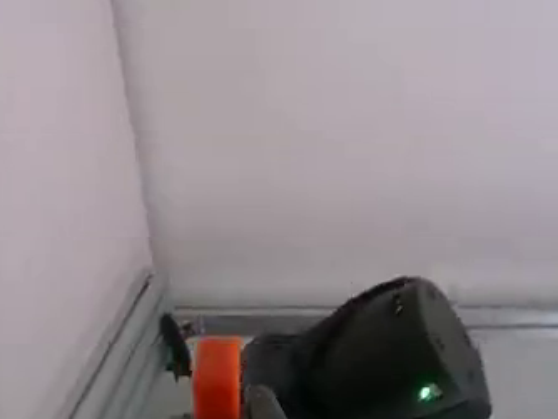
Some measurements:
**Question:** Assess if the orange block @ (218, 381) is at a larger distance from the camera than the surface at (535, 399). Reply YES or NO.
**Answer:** NO

